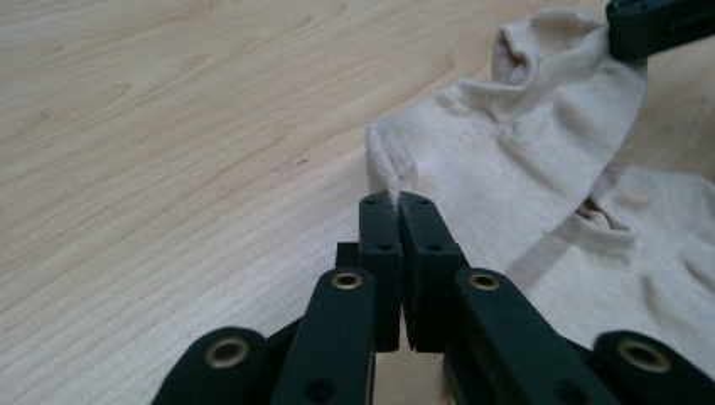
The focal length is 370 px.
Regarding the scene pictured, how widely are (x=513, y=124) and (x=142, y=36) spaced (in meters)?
0.25

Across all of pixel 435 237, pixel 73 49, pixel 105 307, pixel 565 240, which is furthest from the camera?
pixel 73 49

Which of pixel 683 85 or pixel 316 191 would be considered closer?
pixel 316 191

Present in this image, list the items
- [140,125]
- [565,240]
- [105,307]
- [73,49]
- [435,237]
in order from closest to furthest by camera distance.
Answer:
[435,237]
[105,307]
[565,240]
[140,125]
[73,49]

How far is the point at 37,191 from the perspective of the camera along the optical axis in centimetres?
17.0

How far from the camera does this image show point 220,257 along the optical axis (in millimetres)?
154

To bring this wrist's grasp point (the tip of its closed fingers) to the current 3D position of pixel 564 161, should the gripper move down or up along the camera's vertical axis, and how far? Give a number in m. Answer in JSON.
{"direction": "up", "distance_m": 0.023}

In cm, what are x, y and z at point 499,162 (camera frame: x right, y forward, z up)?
(6.2, 15.6, 1.7)

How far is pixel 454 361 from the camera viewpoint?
72 millimetres

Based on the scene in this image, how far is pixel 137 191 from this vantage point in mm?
172

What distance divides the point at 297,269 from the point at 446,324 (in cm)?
8.8

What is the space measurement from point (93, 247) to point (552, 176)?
0.19 meters

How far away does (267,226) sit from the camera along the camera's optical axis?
164 mm

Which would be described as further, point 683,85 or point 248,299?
point 683,85

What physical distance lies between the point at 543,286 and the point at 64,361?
0.603ft

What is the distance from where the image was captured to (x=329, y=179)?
18.2 cm

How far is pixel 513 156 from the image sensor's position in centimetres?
15.7

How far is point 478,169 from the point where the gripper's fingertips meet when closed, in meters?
0.06

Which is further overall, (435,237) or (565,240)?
(565,240)

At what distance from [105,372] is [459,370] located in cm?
12.5

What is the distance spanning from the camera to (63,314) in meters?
0.14

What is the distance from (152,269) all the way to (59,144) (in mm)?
98

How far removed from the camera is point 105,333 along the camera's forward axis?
134 millimetres

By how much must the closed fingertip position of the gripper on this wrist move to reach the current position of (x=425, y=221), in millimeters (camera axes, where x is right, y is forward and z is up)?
(6, -25, 2)

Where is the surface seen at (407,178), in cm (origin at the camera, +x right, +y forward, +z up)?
(1.8, 12.5, 0.8)

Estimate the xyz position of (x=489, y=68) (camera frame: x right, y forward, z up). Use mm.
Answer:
(90, 245, 90)

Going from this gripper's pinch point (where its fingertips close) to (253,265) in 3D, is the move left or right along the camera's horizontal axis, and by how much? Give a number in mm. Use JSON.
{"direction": "left", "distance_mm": 53}
